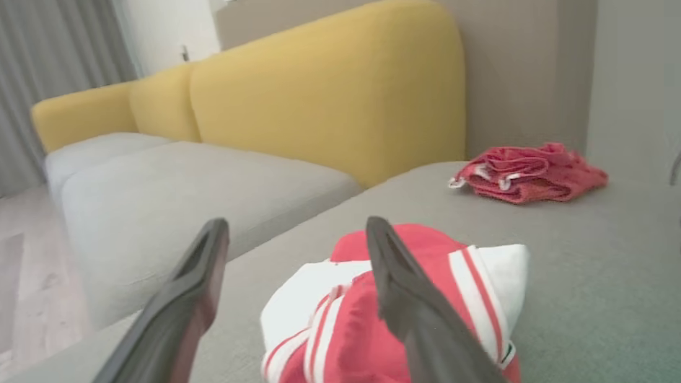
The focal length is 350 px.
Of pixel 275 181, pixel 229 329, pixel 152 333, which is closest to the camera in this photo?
pixel 152 333

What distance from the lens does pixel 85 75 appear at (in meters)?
2.81

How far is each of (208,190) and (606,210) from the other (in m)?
0.65

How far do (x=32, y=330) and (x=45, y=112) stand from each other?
1.77m

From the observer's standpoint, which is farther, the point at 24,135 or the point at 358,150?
the point at 24,135

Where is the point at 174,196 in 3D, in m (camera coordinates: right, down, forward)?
(-0.356, 0.010, 0.719)

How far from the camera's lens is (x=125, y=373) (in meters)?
0.06

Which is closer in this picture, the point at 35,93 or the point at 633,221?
the point at 633,221

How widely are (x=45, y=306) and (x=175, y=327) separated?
1.37 m

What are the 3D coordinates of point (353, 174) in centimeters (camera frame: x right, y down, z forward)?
(3.0, -3.9, 84.7)

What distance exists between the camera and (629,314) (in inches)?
11.08

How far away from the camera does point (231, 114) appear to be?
123.4 centimetres

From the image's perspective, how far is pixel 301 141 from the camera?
0.96 meters

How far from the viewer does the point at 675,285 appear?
0.31 m

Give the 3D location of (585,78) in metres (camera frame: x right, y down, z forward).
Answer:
(0.558, -0.260, 0.870)

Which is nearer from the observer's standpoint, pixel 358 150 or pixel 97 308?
pixel 97 308

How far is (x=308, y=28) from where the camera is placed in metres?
0.90

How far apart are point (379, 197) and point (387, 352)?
1.290 feet

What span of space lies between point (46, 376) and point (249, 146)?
99.0cm

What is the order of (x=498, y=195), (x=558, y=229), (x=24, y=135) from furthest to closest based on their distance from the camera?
(x=24, y=135), (x=498, y=195), (x=558, y=229)

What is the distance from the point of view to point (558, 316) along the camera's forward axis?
0.28 meters

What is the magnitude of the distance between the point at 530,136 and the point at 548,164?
0.45 m

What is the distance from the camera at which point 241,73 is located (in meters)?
1.11
